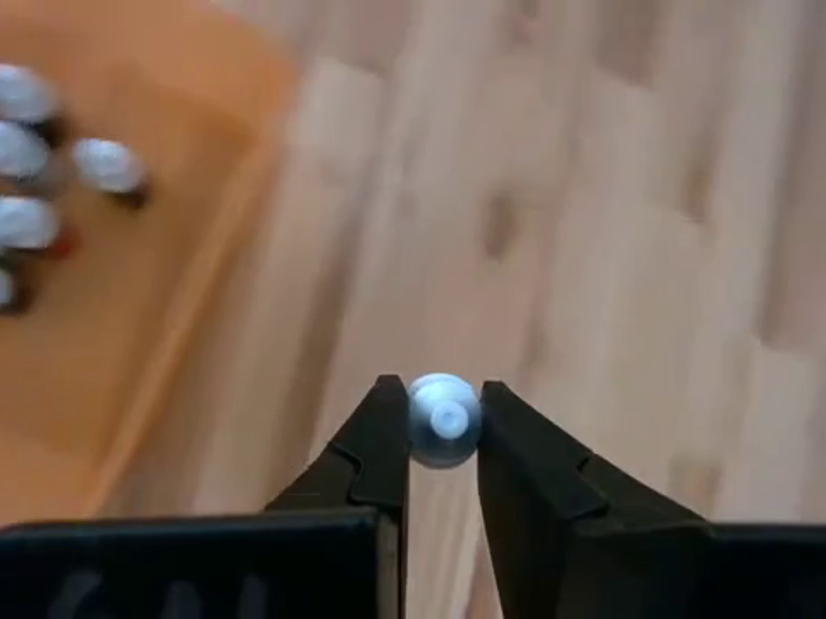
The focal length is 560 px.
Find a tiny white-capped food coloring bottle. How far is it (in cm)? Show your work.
Position in the image: (21, 220)
Opposite edges: (16, 196), (16, 246)
Apparent size = 246 - 196 = 50 px
Actual size ≈ 1.9 cm
Depth = focal length × actual size / apparent size = 560 × 1.9 / 50 = 21.3 cm
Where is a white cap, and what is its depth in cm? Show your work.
Position in the image: (110, 165)
Opposite edges: (105, 189), (111, 141)
Apparent size = √((111 - 105)² + (189 - 141)²) = 48 px
Actual size ≈ 1.9 cm
Depth = focal length × actual size / apparent size = 560 × 1.9 / 48 = 22.2 cm
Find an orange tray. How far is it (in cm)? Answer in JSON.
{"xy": [7, 404], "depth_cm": 22.6}
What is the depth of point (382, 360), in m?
0.26
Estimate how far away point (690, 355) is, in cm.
29.7
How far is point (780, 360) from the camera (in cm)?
30.8
